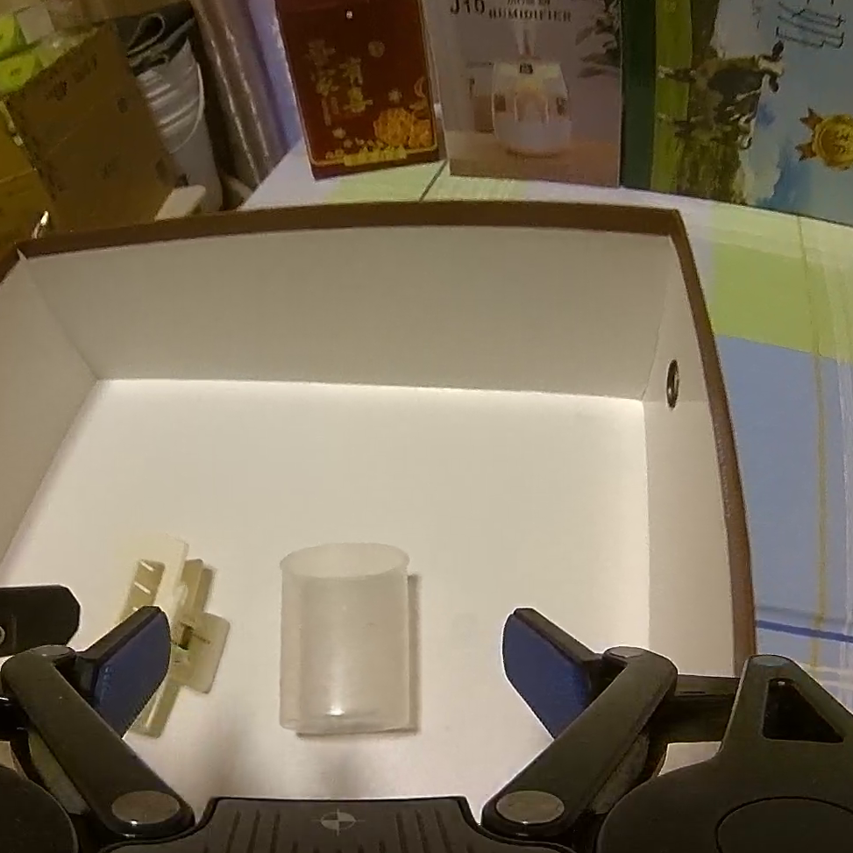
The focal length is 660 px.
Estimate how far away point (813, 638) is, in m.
0.223
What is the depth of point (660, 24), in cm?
31.2
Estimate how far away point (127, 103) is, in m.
1.076
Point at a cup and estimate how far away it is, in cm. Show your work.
Position in the image: (345, 660)
Endpoints: (280, 639), (415, 639)
Size in pixels = 415 - 280 = 135 px
Real size ≈ 5.5 cm
Depth = focal length × real size / size in pixels = 660 × 5.5 / 135 = 26.9 cm
